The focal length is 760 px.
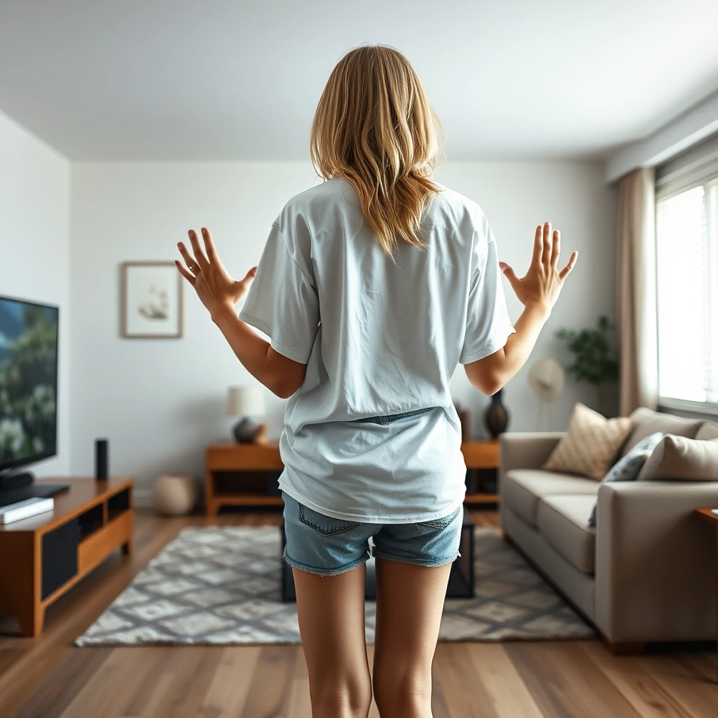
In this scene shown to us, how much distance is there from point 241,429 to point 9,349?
1939 millimetres

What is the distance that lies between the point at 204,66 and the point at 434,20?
4.08ft

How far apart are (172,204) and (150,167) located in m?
0.33

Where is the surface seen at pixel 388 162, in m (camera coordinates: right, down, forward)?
(0.04, -0.28, 1.10)

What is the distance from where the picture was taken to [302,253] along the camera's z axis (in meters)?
1.08

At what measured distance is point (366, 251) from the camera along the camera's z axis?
108cm

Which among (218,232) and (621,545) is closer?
(621,545)

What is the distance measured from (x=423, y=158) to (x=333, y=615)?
2.26ft

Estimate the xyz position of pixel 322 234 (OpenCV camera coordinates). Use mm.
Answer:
(-51, -175, 1071)

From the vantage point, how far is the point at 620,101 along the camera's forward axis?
443 cm

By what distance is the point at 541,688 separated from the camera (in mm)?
2489

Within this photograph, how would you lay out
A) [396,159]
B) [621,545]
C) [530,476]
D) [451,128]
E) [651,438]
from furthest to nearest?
[451,128], [530,476], [651,438], [621,545], [396,159]

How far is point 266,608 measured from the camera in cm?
326

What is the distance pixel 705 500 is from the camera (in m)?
2.73

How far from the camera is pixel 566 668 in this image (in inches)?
104

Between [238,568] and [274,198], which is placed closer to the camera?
[238,568]

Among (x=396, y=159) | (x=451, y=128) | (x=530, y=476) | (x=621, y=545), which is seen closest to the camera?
(x=396, y=159)

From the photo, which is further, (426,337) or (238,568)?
(238,568)

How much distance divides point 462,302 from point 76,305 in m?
5.35

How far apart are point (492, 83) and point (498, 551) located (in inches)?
102

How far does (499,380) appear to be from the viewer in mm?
1220

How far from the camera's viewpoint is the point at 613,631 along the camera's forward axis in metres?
2.73

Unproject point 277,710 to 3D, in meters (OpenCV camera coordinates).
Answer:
(-0.25, 1.07, 2.33)
